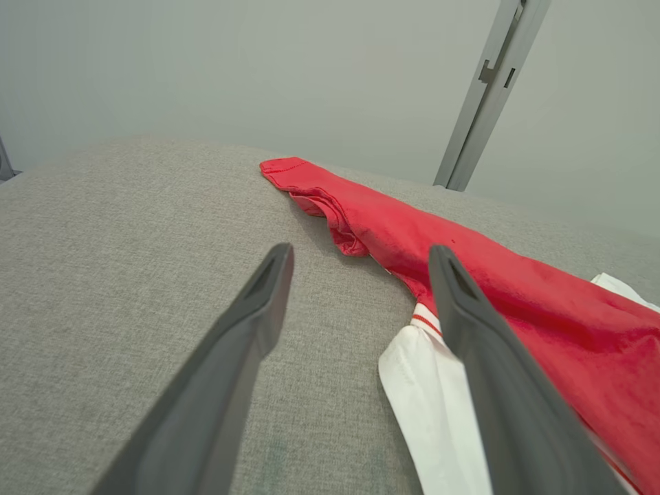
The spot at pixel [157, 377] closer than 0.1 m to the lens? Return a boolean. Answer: false
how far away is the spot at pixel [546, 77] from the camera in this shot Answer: Estimated at 574 mm.
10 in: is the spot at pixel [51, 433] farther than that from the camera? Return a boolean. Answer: false
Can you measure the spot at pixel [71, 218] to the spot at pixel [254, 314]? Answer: Around 264 mm, point to point.
